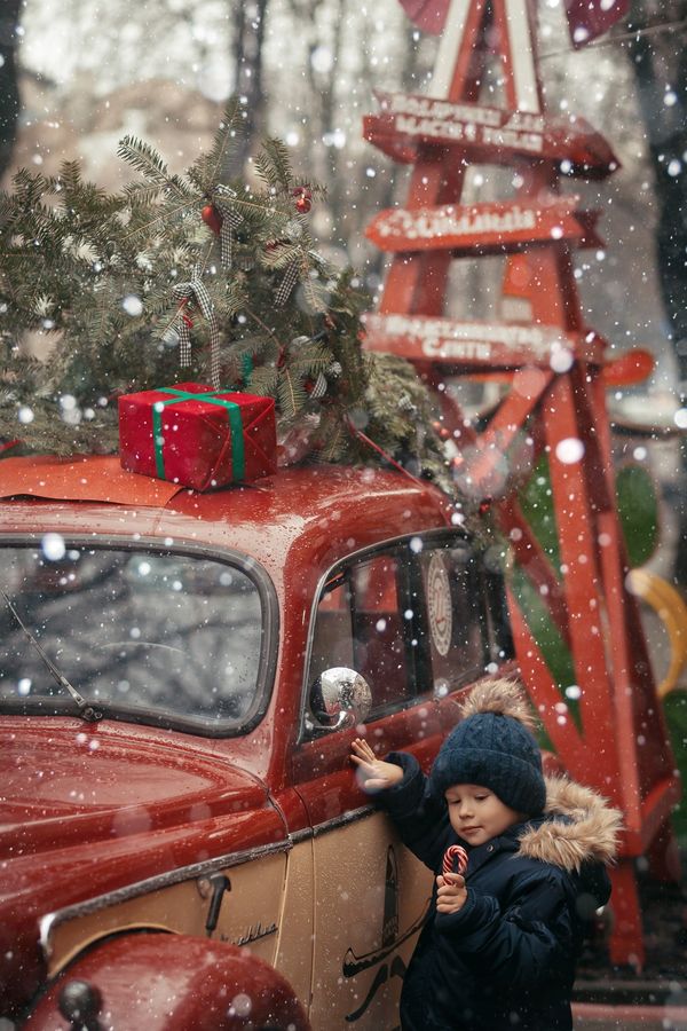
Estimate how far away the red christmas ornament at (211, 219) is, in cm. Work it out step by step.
Edge pixels: (203, 206), (219, 234)
Actual span ≈ 11.3 cm
Apparent span = √((219 − 203)² + (234 − 206)²) = 32 px
Focal length ≈ 1060 px
Distance from the camera = focal length × actual span / apparent span = 1060 × 11.3 / 32 = 374.3 cm
